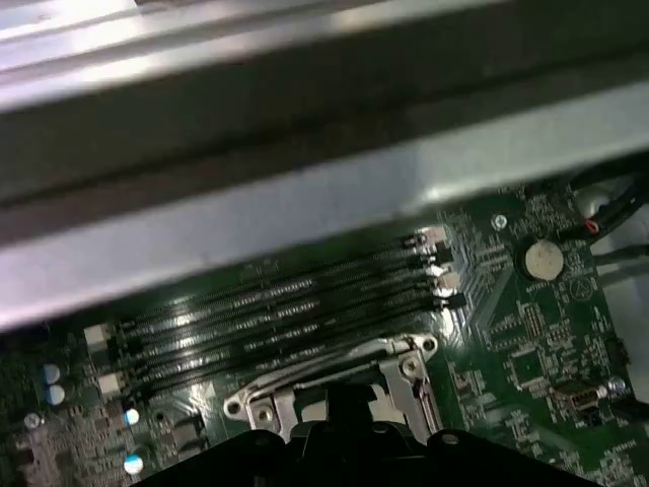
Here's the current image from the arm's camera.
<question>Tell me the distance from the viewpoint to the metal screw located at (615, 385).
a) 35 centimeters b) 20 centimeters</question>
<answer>b</answer>
